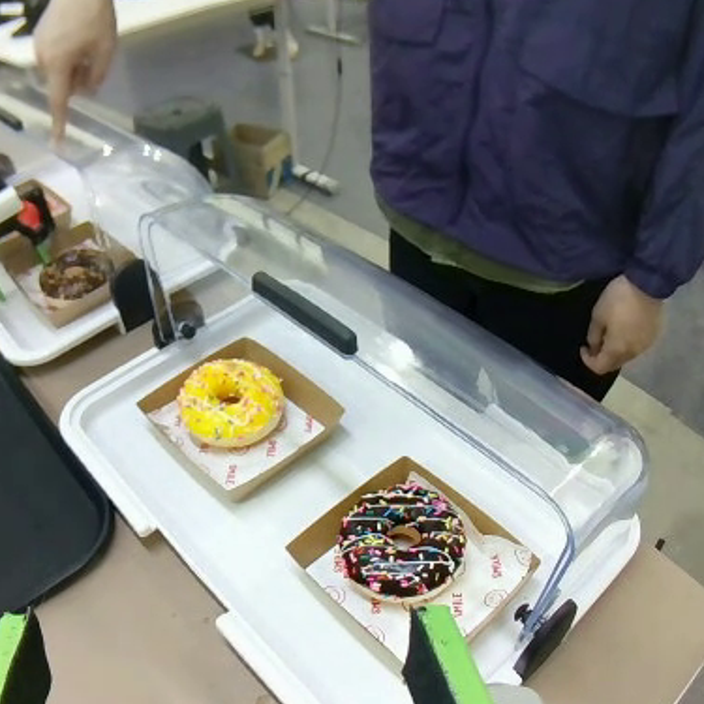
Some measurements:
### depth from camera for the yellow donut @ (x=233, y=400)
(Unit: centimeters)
~61.0 centimeters

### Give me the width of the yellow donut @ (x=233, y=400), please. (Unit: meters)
~0.091 meters

